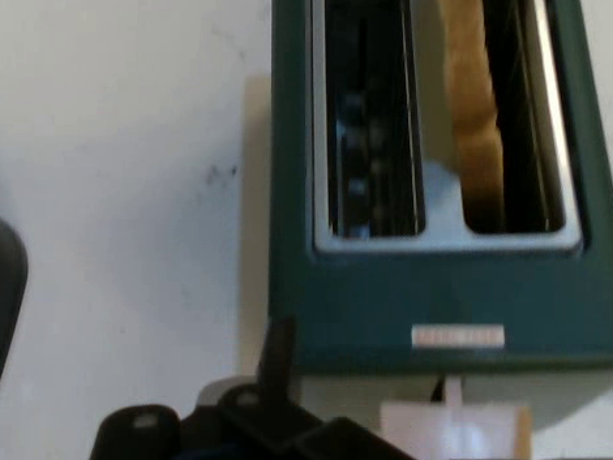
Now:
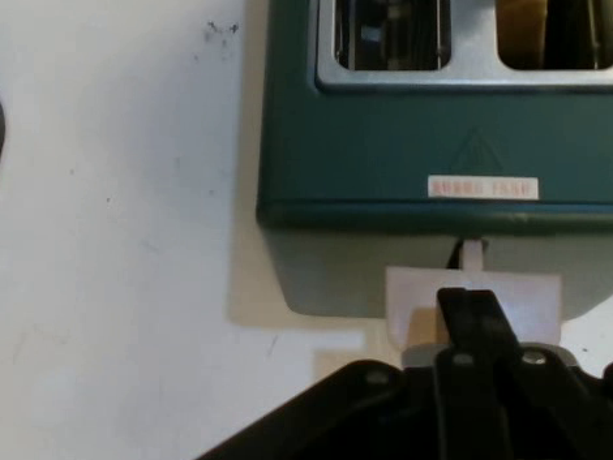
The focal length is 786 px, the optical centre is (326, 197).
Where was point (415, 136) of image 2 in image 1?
[400, 292]
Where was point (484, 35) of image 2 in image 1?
[452, 208]
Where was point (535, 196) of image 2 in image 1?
[501, 342]
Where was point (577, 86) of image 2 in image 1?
[530, 248]
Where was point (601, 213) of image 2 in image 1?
[556, 355]
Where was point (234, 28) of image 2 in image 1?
[233, 170]
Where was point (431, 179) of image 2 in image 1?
[414, 328]
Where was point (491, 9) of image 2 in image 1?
[457, 184]
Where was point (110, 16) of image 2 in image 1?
[122, 162]
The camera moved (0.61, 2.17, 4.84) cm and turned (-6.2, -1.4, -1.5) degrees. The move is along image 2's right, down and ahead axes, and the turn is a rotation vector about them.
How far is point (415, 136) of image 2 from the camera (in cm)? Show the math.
Same point in image 1: (400, 292)
Lens distortion: small
Corrected for the turn = (400, 292) rotated by (6.2, 1.4, 1.5) degrees = (417, 209)
Parallax in y = 209 - 136 = 73 px
Pixels from centre = 209 - 197 = 12 px
Depth = (focal length * move down - pixels from centre * move ahead) / parallax = (786 * 2.17 - 12 * 4.84) / 73 = (1705.62 - 58.08) / 73 = 1647.54 / 73 = 22.6 cm
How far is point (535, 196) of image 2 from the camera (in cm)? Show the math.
Same point in image 1: (501, 342)
Lens distortion: small
Corrected for the turn = (501, 342) rotated by (6.2, 1.4, 1.5) degrees = (516, 261)
Parallax in y = 261 - 196 = 65 px
Pixels from centre = 261 - 197 = 64 px
Depth = (focal length * move down - pixels from centre * move ahead) / parallax = (786 * 2.17 - 64 * 4.84) / 65 = (1705.62 - 309.76) / 65 = 1395.86 / 65 = 21.5 cm
